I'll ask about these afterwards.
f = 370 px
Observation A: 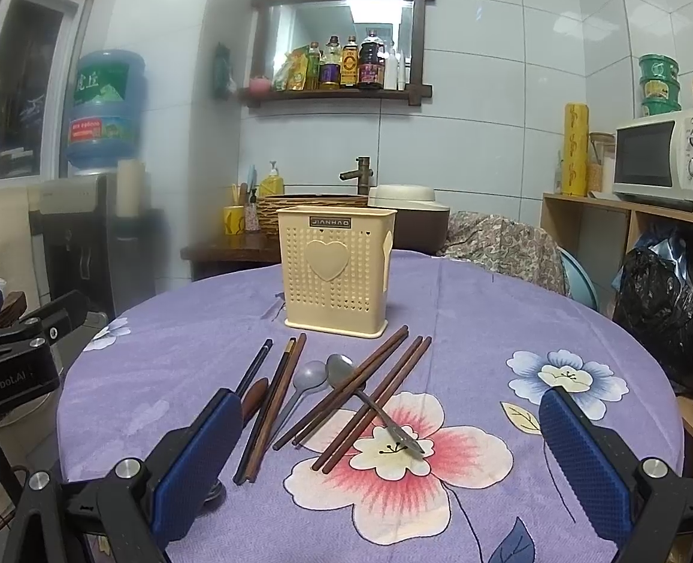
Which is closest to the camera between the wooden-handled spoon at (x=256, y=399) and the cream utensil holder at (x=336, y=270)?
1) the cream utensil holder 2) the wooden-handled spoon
2
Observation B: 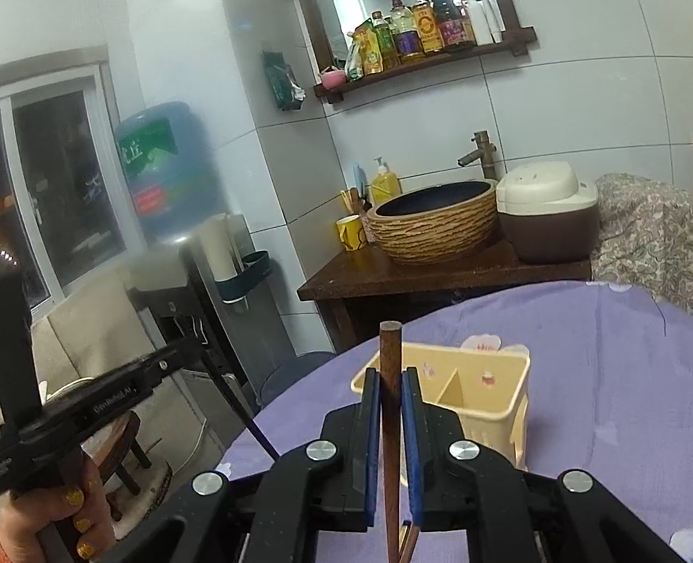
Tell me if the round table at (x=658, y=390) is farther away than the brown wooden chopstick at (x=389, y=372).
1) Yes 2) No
1
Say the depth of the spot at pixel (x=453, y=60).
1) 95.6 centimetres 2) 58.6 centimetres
1
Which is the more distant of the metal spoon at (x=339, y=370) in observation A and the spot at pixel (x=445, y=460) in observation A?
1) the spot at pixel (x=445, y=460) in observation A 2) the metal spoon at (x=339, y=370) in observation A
2
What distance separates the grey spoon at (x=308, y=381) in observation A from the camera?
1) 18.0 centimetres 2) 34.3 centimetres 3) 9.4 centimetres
2
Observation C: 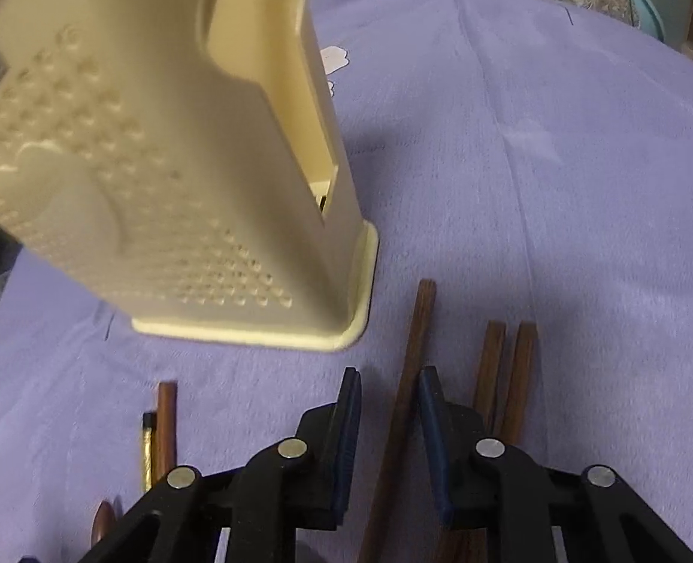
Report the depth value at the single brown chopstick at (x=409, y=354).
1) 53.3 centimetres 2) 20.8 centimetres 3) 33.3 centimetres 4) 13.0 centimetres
4
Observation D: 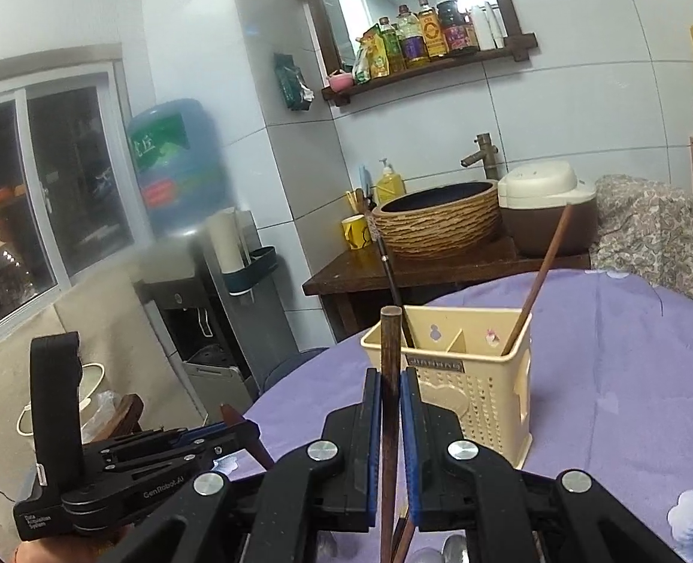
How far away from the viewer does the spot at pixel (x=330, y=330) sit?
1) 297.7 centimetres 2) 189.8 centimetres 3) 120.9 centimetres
3
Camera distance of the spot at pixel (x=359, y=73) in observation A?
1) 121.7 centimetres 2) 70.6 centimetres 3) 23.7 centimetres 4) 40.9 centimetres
1
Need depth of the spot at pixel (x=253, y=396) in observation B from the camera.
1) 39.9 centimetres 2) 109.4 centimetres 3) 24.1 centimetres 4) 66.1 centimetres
2
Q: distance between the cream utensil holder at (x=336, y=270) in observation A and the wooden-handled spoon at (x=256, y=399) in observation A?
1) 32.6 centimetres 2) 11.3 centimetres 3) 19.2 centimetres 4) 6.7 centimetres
3
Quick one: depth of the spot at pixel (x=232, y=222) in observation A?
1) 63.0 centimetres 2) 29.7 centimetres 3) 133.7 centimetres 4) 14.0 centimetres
3
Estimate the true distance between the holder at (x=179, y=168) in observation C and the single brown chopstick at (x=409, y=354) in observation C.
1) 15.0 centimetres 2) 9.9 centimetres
2
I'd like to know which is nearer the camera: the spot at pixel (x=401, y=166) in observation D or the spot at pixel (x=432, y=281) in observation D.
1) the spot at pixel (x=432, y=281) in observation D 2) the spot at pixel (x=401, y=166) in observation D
1
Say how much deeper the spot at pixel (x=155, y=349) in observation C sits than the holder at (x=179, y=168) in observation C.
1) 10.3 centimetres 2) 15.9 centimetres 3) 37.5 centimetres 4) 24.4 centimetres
1
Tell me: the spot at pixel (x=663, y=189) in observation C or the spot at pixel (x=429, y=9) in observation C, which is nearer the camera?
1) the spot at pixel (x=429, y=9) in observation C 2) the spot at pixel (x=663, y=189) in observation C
2
